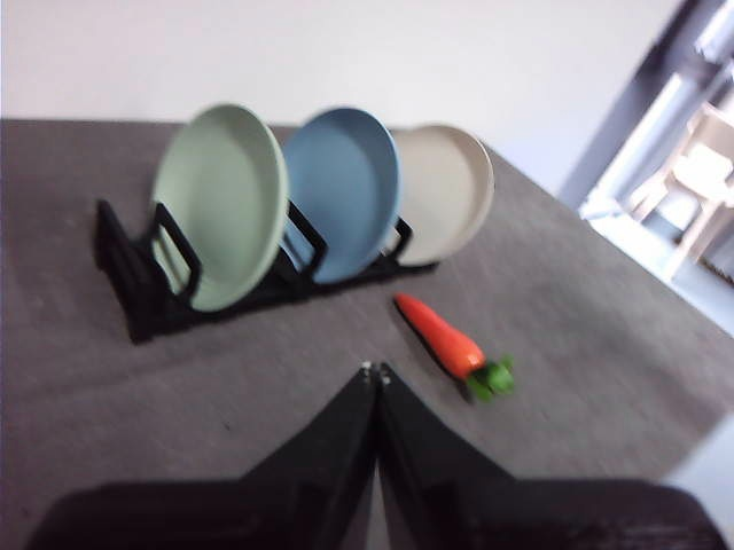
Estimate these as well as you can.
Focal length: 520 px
What advance is still needed to bring the fingertips level with the rack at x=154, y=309, in mm?
approximately 319 mm
How far forward must the end effector still travel before its fingertips draw even with the carrot at x=457, y=352, in mm?
approximately 387 mm
Is the green plate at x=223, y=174 still farther away than 900 mm along the line the tool tip is pointing?
nope
